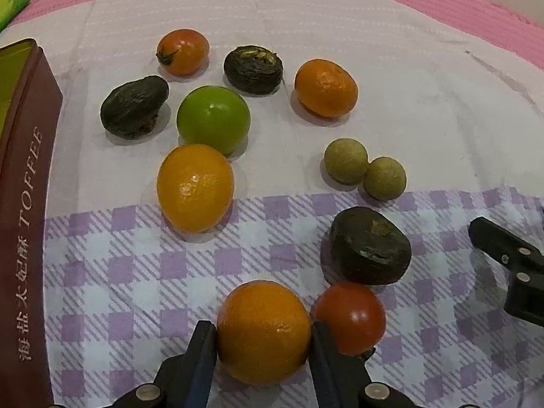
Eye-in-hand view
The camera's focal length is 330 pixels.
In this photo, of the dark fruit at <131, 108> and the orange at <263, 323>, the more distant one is the dark fruit.
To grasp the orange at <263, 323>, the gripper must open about 3.3 cm.
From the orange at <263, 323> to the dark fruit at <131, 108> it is 12.6 cm.
